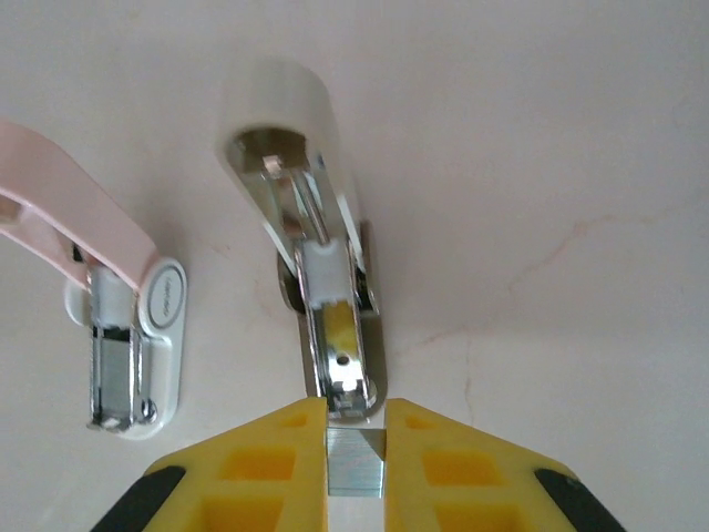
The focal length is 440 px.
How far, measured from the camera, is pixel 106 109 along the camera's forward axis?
153 mm

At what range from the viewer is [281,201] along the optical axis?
0.097 m

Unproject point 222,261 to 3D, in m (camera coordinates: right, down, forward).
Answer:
(-0.045, -0.002, 0.152)

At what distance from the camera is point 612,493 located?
142 millimetres

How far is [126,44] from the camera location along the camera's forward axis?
15.1cm

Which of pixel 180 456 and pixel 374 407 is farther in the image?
pixel 374 407

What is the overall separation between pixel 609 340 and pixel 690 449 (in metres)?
0.043

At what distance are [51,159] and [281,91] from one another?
0.056 meters

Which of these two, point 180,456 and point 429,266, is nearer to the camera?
point 180,456

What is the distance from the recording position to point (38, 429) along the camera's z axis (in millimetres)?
165

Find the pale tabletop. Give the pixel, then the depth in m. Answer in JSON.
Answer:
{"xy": [554, 133], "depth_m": 0.137}

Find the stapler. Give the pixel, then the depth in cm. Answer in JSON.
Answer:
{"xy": [329, 305], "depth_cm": 12.8}

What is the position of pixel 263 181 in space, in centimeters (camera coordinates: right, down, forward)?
(-1.8, -1.7, 8.9)

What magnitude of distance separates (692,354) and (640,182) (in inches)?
2.23

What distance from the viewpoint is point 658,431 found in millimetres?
139

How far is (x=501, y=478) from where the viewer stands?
6.2 cm

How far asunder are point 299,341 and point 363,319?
2.9cm

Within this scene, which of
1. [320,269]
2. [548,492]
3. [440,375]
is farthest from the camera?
[440,375]

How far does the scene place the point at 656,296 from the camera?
0.136 m
